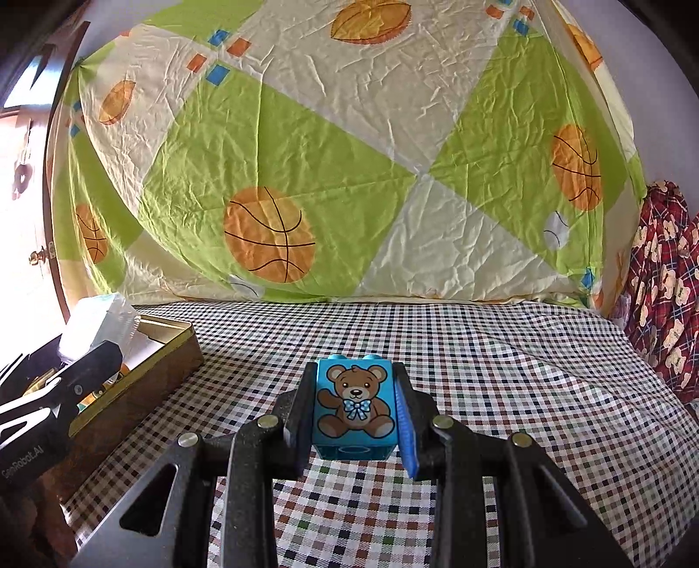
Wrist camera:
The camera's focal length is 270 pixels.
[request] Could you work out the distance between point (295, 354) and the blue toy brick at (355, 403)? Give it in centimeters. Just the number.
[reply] 23.8
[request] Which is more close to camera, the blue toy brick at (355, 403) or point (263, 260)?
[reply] blue toy brick at (355, 403)
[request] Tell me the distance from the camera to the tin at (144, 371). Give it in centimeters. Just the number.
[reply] 20.5
